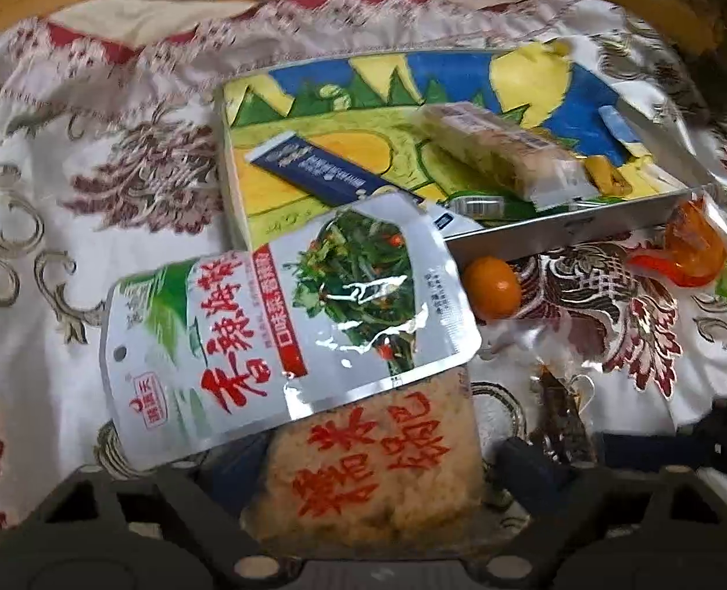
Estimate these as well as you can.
Checking: how far is the spot at pixel column 476, row 179 from my camera right now (centimeters)? Return JSON. Answer: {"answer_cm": 28.5}
Checking: how far is the spot at pixel column 226, row 399 from my camera right now (centimeters)? Return JSON. Answer: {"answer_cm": 14.7}
Checking: how far is the spot at pixel column 389, row 112 from my camera right now (centimeters)? Return JSON. Answer: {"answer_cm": 34.9}
Checking: how far is the spot at pixel column 608, row 486 from my camera right now (centimeters)? Return JSON. Answer: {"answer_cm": 7.5}
Checking: how far is the spot at pixel column 153, row 286 from my camera right now (centimeters)? Return JSON. Answer: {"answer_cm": 17.5}
